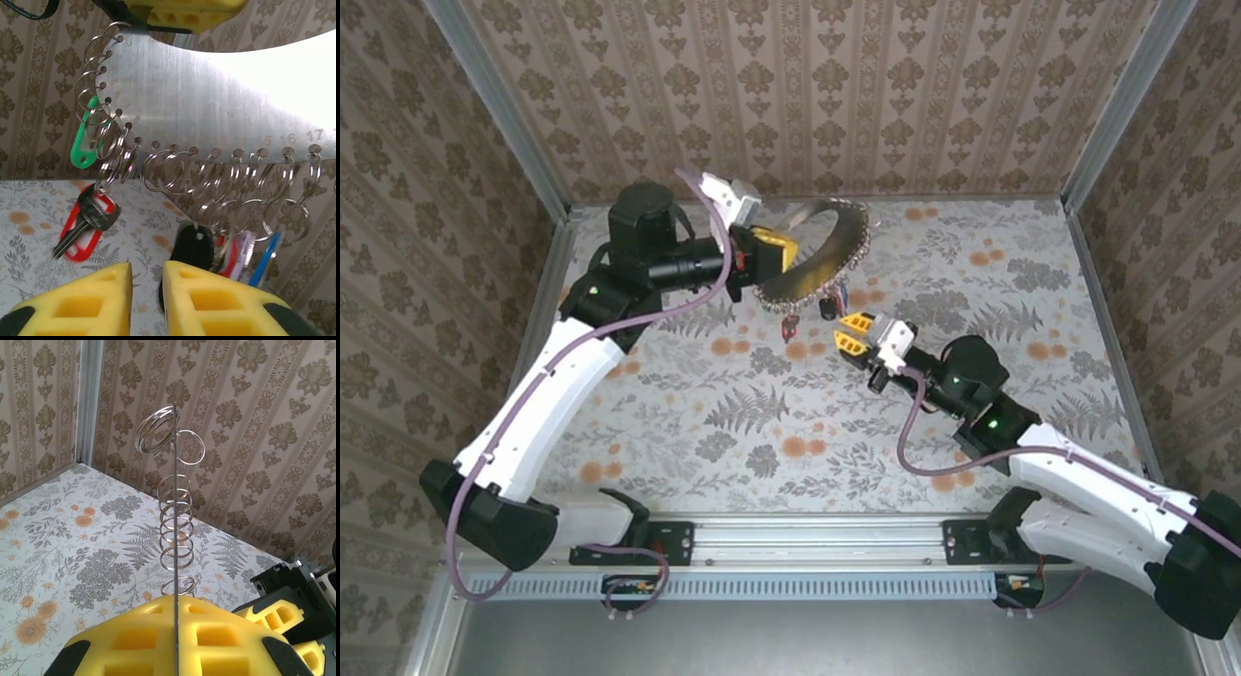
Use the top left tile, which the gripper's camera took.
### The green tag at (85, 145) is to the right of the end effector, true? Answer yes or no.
no

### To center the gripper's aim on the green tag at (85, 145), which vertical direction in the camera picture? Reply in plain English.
In the camera picture, the vertical way to aim at the green tag at (85, 145) is up.

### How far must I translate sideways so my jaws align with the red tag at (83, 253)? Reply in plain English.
Centering the tool tip on the red tag at (83, 253) calls for a sideways translation of 3.2 cm to the left.

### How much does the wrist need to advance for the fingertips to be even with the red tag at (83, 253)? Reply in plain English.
The axial distance from the jaws to the red tag at (83, 253) is 4.1 cm.

